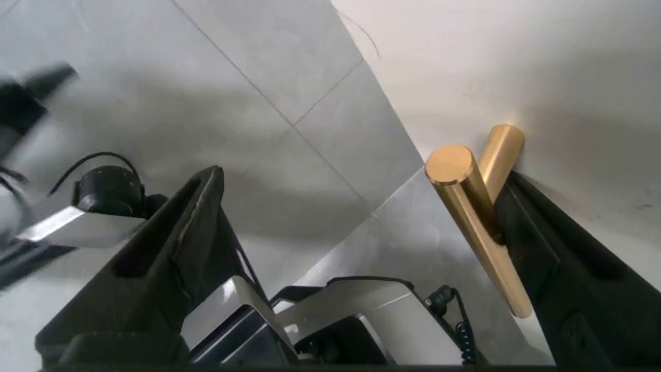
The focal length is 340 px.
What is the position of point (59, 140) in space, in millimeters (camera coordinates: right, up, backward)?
(-485, 82, -597)

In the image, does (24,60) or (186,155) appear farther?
(186,155)

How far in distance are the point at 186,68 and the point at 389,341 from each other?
575mm

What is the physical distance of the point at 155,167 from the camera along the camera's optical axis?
27.43 inches

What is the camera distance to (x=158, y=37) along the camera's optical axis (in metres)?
0.541

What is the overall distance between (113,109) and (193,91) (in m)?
0.146

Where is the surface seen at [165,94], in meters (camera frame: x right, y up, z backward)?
(-0.295, 0.163, -0.601)

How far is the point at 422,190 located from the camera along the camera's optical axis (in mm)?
897

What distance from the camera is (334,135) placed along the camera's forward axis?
29.85 inches

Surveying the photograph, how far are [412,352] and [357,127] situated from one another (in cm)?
46.6

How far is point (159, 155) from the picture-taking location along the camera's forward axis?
679 mm

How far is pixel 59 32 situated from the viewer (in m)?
0.499

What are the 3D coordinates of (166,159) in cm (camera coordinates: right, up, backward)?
(-33.8, 5.4, -69.4)

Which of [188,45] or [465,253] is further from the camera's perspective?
[465,253]

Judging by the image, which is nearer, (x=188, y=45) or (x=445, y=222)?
(x=188, y=45)

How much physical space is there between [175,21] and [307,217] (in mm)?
547

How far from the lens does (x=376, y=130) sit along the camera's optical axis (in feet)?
2.578

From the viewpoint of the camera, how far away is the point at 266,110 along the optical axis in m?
0.675

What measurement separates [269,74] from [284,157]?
0.200 metres

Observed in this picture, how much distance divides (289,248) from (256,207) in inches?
7.44

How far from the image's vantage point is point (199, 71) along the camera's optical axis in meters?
0.587
